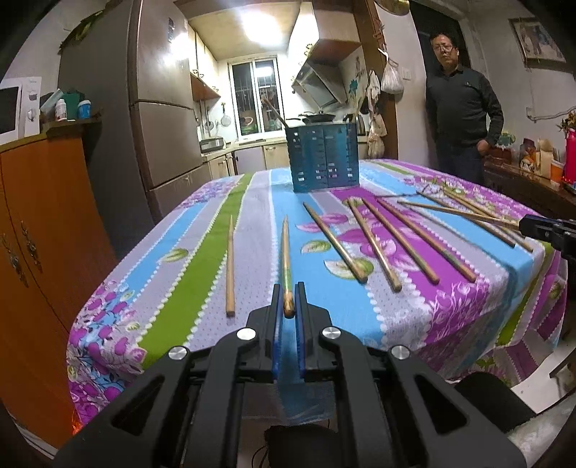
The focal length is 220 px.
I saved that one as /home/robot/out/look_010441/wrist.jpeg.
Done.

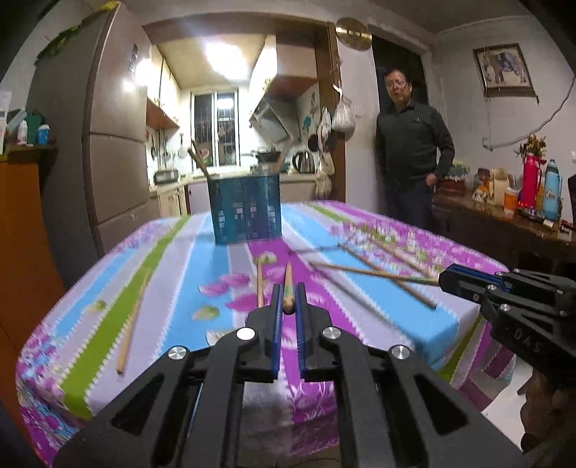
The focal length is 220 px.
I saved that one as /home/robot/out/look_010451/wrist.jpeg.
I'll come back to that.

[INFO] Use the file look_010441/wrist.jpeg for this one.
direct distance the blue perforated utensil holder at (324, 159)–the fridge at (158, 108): 76.2 cm
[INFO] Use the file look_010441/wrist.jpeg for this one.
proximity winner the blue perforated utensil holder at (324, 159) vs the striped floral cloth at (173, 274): The striped floral cloth
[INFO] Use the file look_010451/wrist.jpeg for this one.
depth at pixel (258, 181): 42.6 cm
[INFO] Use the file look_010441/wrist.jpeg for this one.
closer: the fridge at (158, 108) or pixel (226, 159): The fridge at (158, 108)
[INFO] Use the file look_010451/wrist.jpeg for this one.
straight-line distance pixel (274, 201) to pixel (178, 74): 306.8 cm
